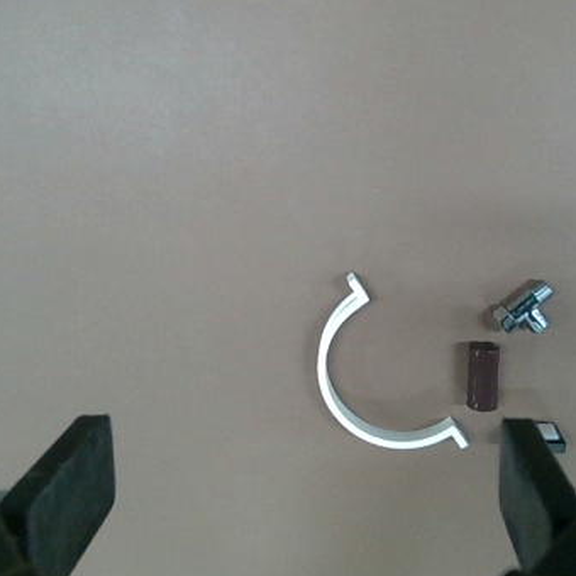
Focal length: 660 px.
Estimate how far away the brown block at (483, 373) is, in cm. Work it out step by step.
Real size: about 6.6 cm
Edges: (482, 410), (484, 341)
Size in pixels = sqrt((484 - 482)^2 + (410 - 341)^2) = 69 px
Distance from the camera = focal length * real size / size in pixels = 660 * 6.6 / 69 = 63.1 cm
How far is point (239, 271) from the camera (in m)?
0.632
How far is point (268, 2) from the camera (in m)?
0.605
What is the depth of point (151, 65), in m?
0.610
